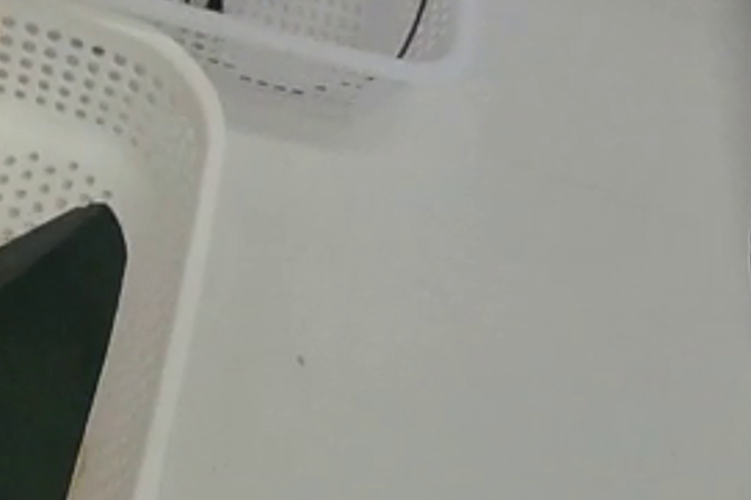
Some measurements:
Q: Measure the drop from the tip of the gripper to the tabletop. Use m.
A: 0.413
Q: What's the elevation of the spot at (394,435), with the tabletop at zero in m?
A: 0.000
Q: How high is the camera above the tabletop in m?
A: 0.534
